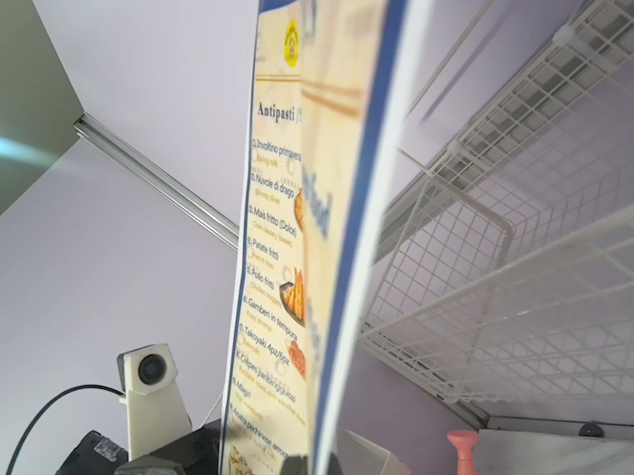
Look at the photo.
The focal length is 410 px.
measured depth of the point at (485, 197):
0.337 metres
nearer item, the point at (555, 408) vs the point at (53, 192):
the point at (555, 408)
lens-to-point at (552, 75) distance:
0.235 metres
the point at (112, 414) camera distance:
0.650 metres
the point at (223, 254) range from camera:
0.778 metres
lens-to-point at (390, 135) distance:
0.066 metres
